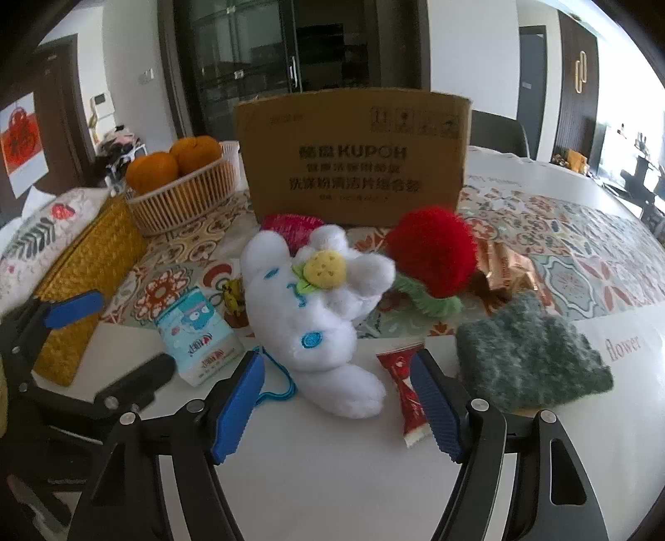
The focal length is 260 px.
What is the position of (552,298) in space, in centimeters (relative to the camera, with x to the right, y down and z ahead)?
(21.8, 1.1, 19.0)

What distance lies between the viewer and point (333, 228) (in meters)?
0.161

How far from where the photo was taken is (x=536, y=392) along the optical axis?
0.365ft

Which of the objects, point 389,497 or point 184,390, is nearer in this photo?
point 389,497

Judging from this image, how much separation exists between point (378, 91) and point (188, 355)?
0.255 m

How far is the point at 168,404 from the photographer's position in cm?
14.9

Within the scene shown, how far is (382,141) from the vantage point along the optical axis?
0.675 ft

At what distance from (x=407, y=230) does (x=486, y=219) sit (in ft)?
0.626

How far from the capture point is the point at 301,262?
15.6 cm

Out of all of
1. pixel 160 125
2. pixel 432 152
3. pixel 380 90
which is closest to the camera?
pixel 380 90

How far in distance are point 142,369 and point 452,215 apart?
223mm

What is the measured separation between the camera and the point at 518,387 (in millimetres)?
116

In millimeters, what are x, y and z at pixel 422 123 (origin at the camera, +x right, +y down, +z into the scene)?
(76, -145, 186)

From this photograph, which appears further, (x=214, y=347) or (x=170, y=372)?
(x=214, y=347)

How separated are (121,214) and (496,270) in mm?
445

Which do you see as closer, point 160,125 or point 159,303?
point 159,303

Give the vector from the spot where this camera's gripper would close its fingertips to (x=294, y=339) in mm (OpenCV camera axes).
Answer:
(-24, -8, 8)

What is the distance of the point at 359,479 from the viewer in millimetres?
115

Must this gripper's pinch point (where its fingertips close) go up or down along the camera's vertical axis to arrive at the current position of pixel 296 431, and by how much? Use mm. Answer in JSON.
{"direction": "down", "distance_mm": 52}

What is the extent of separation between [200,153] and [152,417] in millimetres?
332

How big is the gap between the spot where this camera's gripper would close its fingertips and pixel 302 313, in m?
0.031

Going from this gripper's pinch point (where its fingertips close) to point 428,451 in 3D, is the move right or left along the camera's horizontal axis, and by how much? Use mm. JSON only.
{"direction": "right", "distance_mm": 54}

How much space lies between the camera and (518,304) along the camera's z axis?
15.1cm

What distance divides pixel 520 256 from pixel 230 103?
173.0cm

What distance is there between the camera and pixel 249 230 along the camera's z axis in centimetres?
30.3

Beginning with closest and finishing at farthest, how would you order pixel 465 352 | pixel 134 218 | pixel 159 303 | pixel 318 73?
1. pixel 465 352
2. pixel 159 303
3. pixel 134 218
4. pixel 318 73

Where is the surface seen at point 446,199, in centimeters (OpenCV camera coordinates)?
(11.3, -9.0, 23.7)
